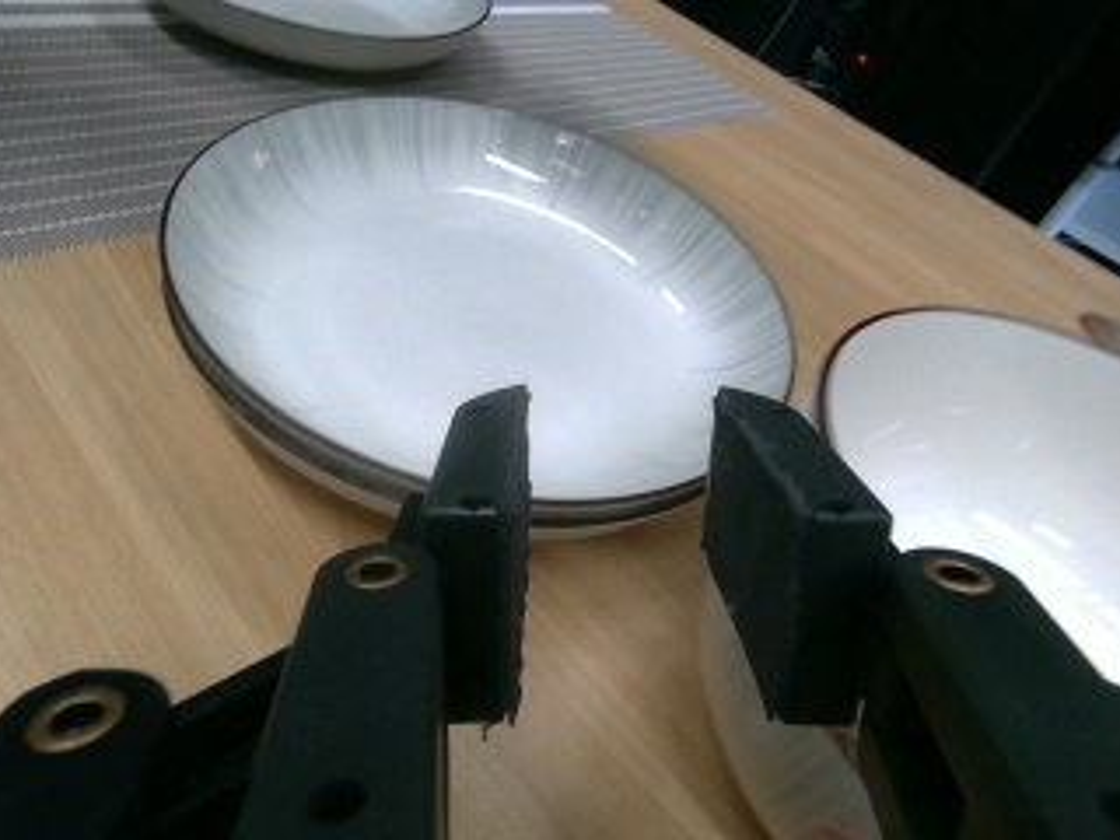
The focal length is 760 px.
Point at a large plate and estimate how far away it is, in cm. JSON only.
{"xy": [481, 292], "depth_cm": 25.5}
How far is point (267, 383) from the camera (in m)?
0.192
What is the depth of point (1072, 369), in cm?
15.9
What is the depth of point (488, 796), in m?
0.154
